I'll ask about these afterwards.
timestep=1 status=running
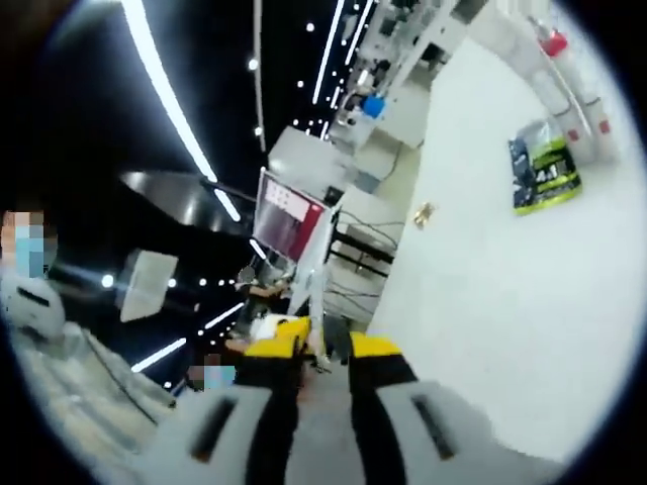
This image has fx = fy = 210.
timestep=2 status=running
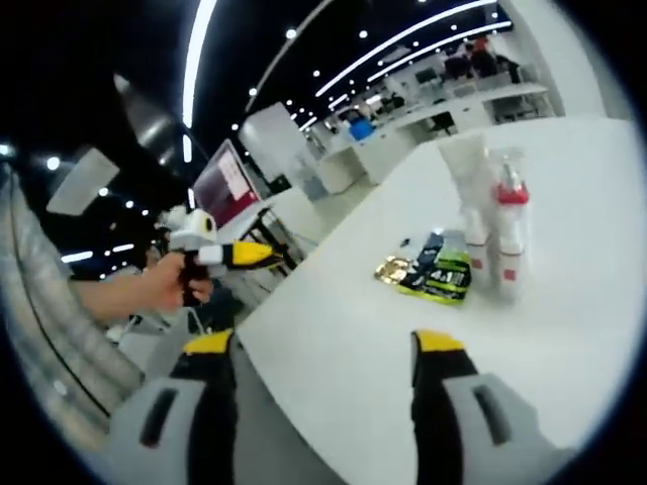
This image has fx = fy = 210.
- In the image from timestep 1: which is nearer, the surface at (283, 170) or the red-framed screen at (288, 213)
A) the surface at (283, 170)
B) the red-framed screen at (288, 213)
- B) the red-framed screen at (288, 213)
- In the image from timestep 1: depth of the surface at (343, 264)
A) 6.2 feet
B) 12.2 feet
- A) 6.2 feet
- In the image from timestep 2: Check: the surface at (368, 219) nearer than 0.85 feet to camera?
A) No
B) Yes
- A) No
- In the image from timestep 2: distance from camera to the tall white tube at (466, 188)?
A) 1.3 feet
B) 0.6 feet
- B) 0.6 feet
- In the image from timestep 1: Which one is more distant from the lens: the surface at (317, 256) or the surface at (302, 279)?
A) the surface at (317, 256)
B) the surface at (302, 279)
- B) the surface at (302, 279)
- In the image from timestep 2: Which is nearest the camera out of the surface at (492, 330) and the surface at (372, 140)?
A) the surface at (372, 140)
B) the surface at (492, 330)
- B) the surface at (492, 330)
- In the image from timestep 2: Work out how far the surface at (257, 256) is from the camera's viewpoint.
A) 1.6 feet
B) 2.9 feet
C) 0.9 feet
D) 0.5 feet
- C) 0.9 feet
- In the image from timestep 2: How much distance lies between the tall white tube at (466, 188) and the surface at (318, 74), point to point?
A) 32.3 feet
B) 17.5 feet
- B) 17.5 feet
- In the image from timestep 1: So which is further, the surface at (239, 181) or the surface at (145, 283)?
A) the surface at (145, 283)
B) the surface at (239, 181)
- B) the surface at (239, 181)
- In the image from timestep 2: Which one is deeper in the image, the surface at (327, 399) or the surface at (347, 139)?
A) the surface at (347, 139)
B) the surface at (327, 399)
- A) the surface at (347, 139)
